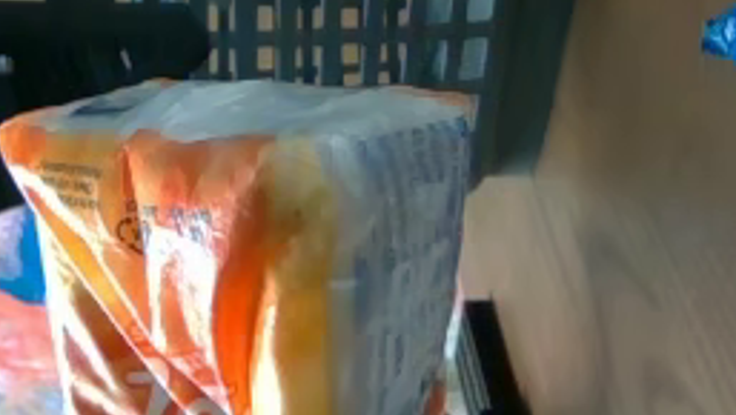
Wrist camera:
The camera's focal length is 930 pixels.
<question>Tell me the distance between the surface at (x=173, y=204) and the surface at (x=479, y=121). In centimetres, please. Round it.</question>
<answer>That's roughly 47 centimetres.</answer>
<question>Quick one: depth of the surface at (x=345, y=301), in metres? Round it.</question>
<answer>0.08 metres or so.</answer>
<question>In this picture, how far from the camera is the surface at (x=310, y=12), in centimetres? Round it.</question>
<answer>Somewhere near 47 centimetres.</answer>
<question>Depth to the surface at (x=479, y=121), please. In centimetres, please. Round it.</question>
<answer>Somewhere near 54 centimetres.</answer>
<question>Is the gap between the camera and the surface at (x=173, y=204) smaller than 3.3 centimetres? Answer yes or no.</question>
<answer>no</answer>
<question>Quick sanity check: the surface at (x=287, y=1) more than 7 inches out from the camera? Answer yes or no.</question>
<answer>yes</answer>
